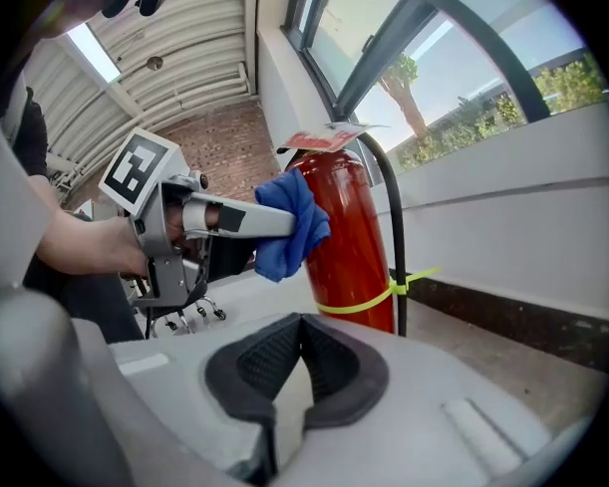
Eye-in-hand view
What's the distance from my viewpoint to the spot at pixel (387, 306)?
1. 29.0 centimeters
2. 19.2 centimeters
2
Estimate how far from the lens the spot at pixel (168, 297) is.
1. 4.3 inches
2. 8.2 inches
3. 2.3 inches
1
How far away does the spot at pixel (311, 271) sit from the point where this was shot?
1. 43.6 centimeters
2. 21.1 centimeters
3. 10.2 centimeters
2
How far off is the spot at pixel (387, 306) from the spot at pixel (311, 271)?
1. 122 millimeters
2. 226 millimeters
1
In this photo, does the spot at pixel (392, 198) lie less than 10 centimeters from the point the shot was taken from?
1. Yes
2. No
2
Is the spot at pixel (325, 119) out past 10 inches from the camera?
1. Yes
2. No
1
